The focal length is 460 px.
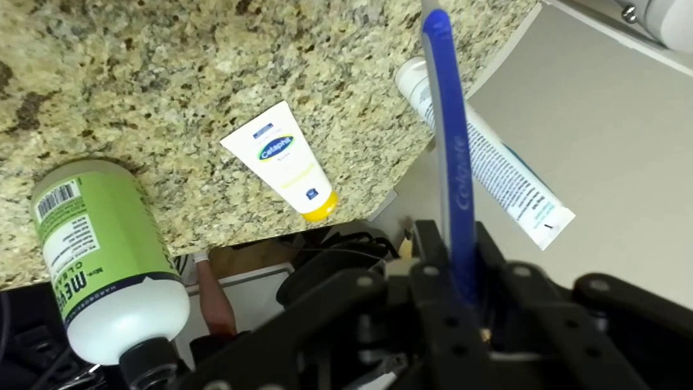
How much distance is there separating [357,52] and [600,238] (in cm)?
115.0

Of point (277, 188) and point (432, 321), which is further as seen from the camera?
point (277, 188)

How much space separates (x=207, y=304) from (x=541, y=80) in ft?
4.54

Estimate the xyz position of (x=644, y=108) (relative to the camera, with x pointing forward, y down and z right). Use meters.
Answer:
(1.113, -0.213, 0.735)

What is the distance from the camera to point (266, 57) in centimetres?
32.4

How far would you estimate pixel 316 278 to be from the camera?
5.615 ft

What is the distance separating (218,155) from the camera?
37.8 centimetres

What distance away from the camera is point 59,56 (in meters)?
0.25

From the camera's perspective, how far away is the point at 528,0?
0.44m

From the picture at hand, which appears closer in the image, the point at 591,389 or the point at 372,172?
the point at 591,389

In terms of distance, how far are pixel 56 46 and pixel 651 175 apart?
4.146 ft

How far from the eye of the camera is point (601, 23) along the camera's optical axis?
90.6 centimetres

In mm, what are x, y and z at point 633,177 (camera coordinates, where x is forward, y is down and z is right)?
(1162, -46, 738)

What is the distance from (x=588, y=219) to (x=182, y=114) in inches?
49.03

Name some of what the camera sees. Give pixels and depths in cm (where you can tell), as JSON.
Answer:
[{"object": "desk", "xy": [173, 44], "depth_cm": 28.1}, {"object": "toothbrush", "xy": [453, 139]}, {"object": "yellow-capped tube", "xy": [281, 161], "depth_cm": 40.4}]

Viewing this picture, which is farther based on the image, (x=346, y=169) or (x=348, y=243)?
(x=348, y=243)

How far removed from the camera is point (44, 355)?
68.3 centimetres

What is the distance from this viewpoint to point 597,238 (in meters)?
1.26
